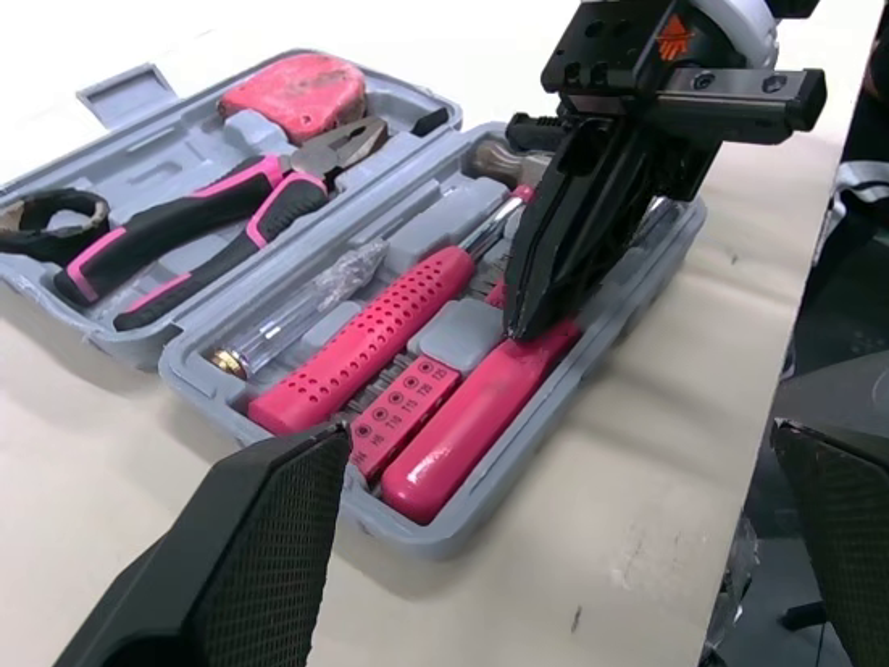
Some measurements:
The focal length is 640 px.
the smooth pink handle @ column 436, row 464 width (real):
1.9 cm
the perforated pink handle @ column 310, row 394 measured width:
2.0 cm
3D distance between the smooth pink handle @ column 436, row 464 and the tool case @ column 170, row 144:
21.6 cm
